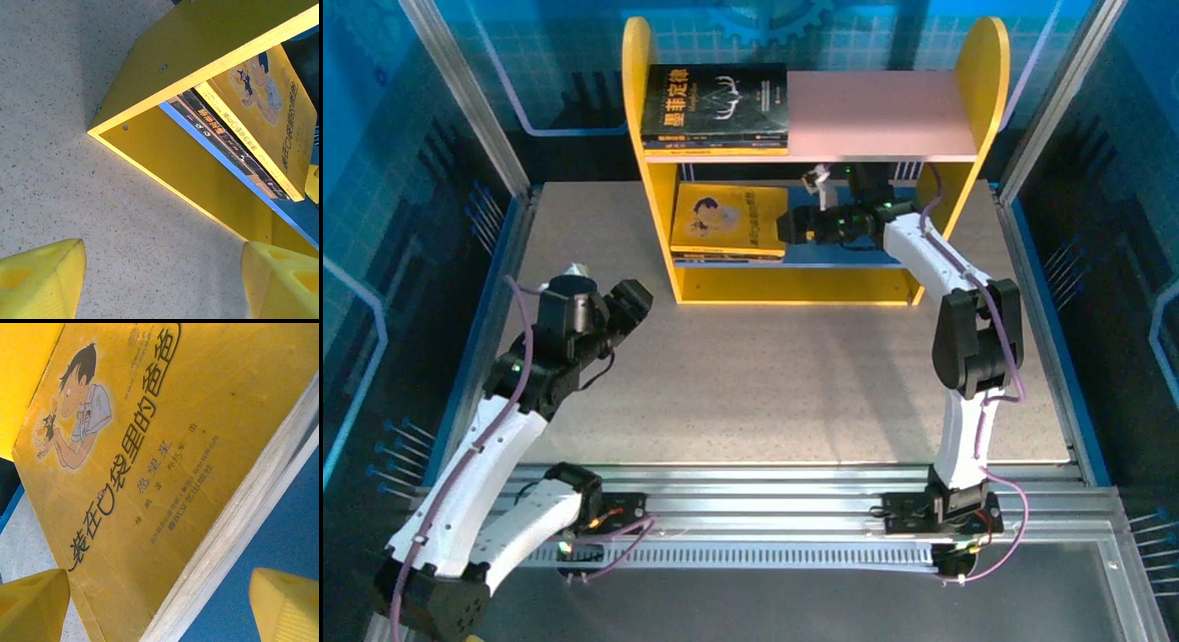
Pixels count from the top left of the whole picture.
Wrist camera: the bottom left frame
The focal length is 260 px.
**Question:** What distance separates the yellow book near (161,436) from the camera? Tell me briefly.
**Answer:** The z-distance from the camera to the yellow book near (161,436) is 11.1 centimeters.

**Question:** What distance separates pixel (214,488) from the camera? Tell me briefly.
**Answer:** The z-distance from the camera to pixel (214,488) is 8.7 centimeters.

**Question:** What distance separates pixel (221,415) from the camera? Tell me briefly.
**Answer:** The z-distance from the camera to pixel (221,415) is 9.2 centimeters.

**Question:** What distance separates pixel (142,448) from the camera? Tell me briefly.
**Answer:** The z-distance from the camera to pixel (142,448) is 11.7 centimeters.

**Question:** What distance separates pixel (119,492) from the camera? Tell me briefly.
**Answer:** The z-distance from the camera to pixel (119,492) is 12.1 centimeters.

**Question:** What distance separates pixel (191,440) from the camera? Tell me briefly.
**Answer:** The z-distance from the camera to pixel (191,440) is 9.9 centimeters.

